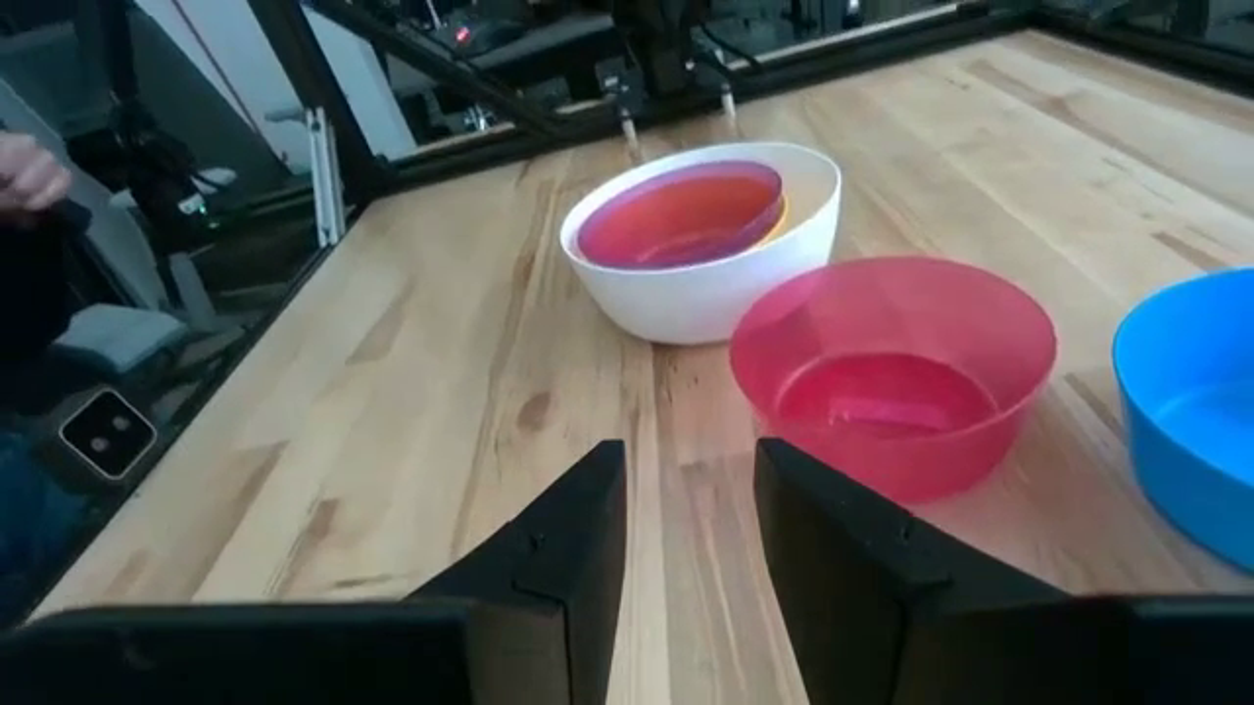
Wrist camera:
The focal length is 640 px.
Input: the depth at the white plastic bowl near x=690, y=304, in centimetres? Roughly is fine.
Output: 31 cm
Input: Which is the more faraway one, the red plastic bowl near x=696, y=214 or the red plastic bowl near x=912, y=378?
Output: the red plastic bowl near x=696, y=214
